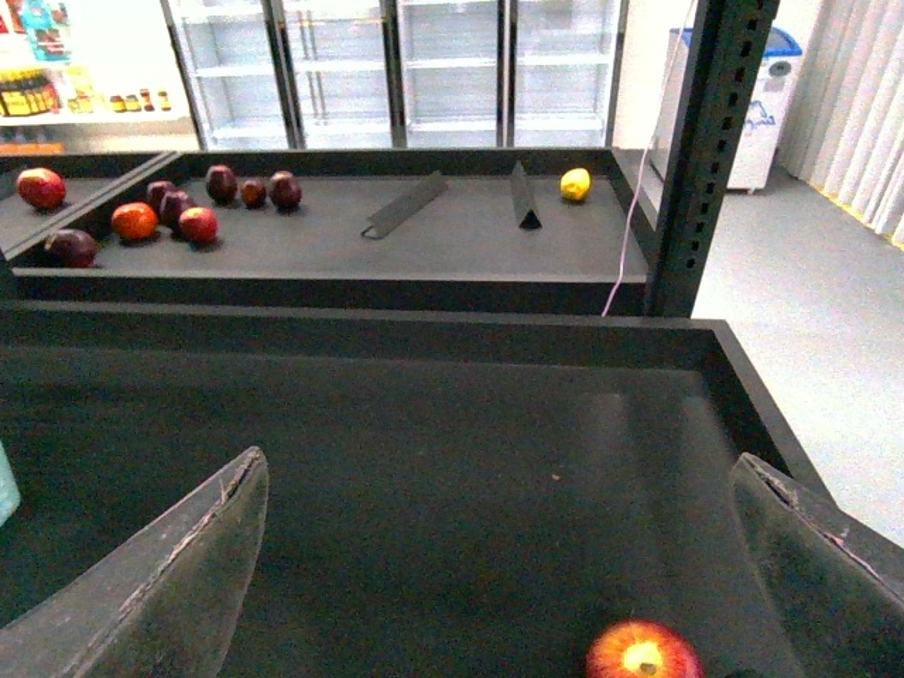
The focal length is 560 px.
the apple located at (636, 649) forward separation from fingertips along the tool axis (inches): 6.6
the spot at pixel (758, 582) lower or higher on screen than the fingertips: lower
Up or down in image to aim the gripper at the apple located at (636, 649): down
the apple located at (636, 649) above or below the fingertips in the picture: below
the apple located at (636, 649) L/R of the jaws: right
